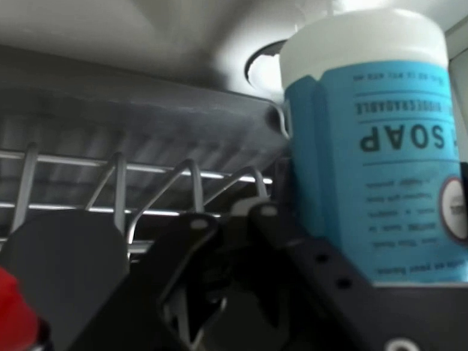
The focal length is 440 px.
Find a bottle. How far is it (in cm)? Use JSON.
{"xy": [364, 60], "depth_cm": 13.8}
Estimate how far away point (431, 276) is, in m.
0.125
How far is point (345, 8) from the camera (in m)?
0.187
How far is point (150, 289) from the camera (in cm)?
9.1
